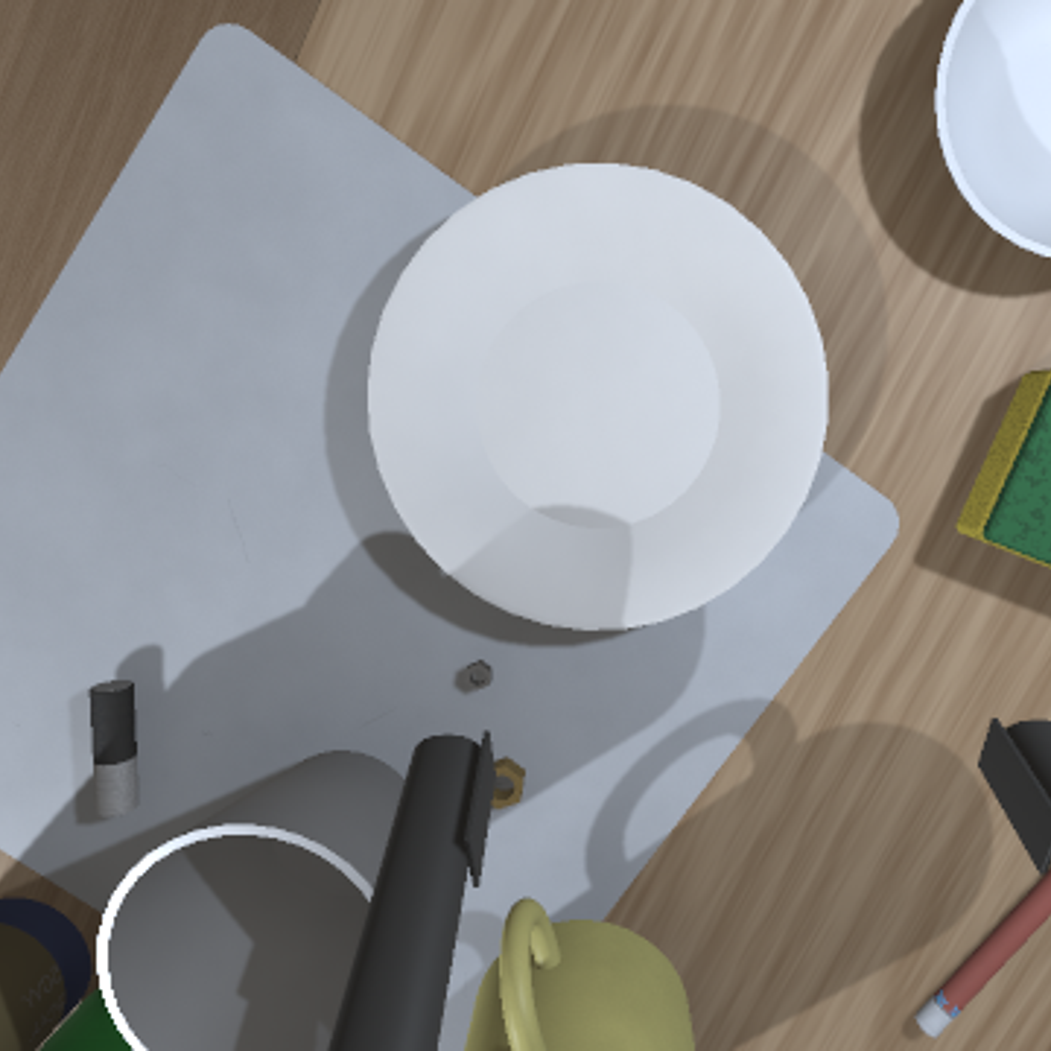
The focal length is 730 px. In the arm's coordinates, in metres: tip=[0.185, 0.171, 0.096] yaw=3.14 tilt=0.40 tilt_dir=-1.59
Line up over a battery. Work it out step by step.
Battery: pixel (115, 748)
Where the gripper would land: (662, 572)
Offset right in the picture ≈ -0.210 m
Offset up in the picture ≈ -0.061 m
Picture right, in the arm's axes = (cos(yaw), sin(yaw)) = (cos(3.14), sin(3.14)) = (-1.000, 0.002)
Picture up, in the arm's axes = (-sin(yaw), cos(yaw)) = (-0.002, -1.000)
Move = offset right × picture right + offset up × picture up = -0.210 × (-1.000, 0.002) + (-0.061) × (-0.002, -1.000) = (0.210, 0.061) m
Goal = tip + move = (0.185, 0.171) + (0.210, 0.061) = (0.395, 0.232) m
Distance to move = √(0.210² + 0.061²) = 0.219 m
Lined up before the move (within 0.02 m)? 0.219 ≥ 0.02, so no
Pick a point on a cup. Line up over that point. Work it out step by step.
Cup: pixel (252, 915)
Where the gripper would land: (662, 572)
Offset right in the picture ≈ -0.156 m
Offset up in the picture ≈ -0.121 m
Picture right, in the arm's axes = (cos(yaw), sin(yaw)) = (cos(3.14), sin(3.14)) = (-1.000, 0.002)
Picture up, in the arm's axes = (-sin(yaw), cos(yaw)) = (-0.002, -1.000)
Move = offset right × picture right + offset up × picture up = -0.156 × (-1.000, 0.002) + (-0.121) × (-0.002, -1.000) = (0.156, 0.121) m
Goal = tip + move = (0.185, 0.171) + (0.156, 0.121) = (0.341, 0.292) m
Distance to move = √(0.156² + 0.121²) = 0.197 m
Lined up before the move (within 0.02 m)? 0.197 ≥ 0.02, so no
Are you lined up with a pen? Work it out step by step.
Pen: pixel (996, 950)
Where the gripper would land: (662, 572)
Offset right in the picture ≈ 0.130 m
Offset up in the picture ≈ -0.159 m
Picture right, in the arm's axes = (cos(yaw), sin(yaw)) = (cos(3.14), sin(3.14)) = (-1.000, 0.002)
Picture up, in the arm's axes = (-sin(yaw), cos(yaw)) = (-0.002, -1.000)
Move = offset right × picture right + offset up × picture up = 0.130 × (-1.000, 0.002) + (-0.159) × (-0.002, -1.000) = (-0.130, 0.159) m
Goal = tip + move = (0.185, 0.171) + (-0.130, 0.159) = (0.055, 0.330) m
Distance to move = √((-0.130)² + 0.159²) = 0.205 m
Lined up (within 0.02 m)? 0.205 ≥ 0.02, so no
